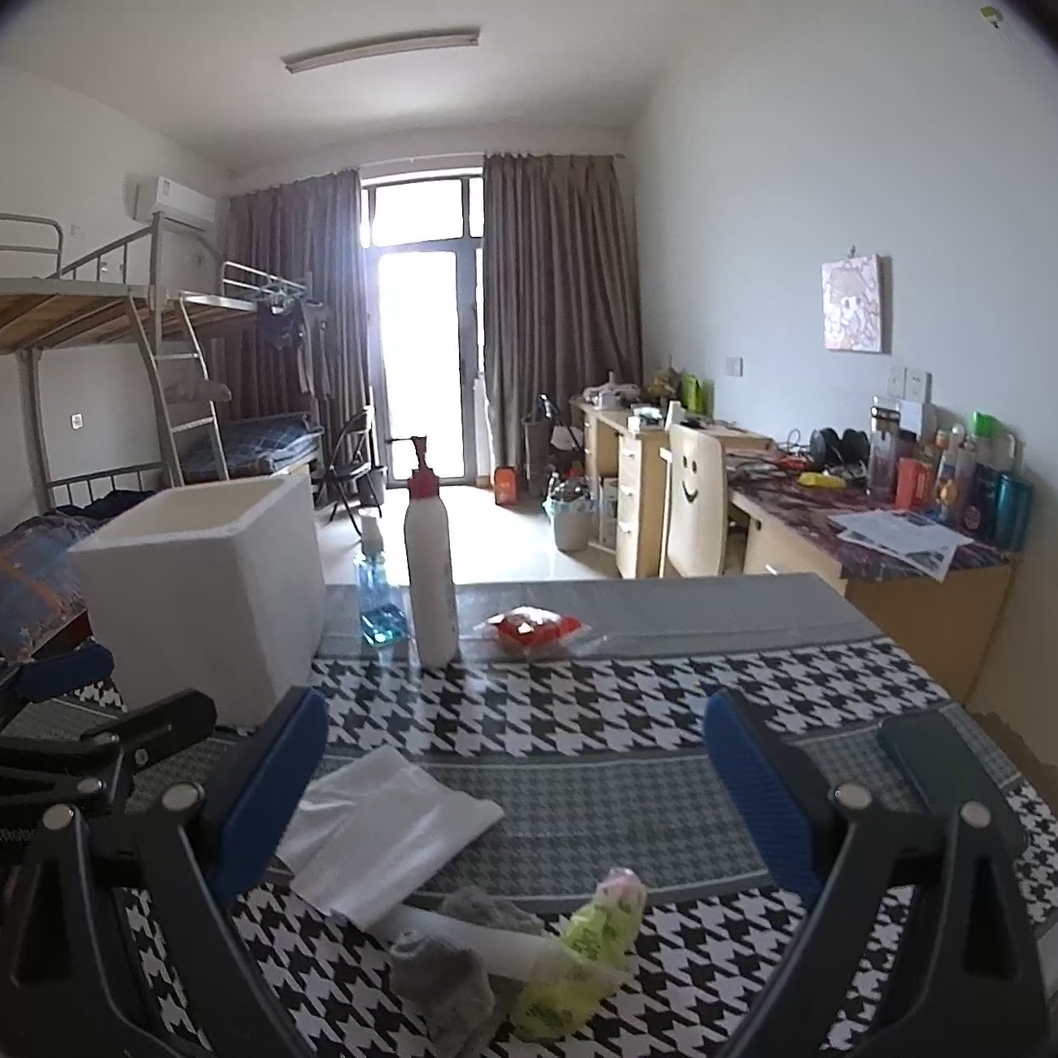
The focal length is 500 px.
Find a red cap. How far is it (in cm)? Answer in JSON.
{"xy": [425, 487], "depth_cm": 39.1}
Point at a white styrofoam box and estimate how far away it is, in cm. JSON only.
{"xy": [203, 585], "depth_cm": 28.9}
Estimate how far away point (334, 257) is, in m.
3.19
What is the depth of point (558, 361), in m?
3.57
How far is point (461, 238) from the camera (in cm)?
335.1
